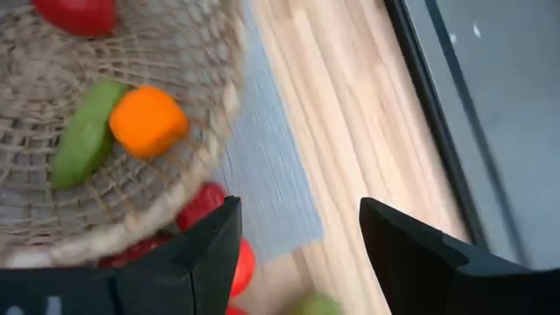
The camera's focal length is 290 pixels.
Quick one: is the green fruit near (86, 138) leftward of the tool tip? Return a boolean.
True
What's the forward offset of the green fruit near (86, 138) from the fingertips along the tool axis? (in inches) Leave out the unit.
7.1
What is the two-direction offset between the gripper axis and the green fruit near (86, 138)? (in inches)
left by 8.2 and down by 1.0
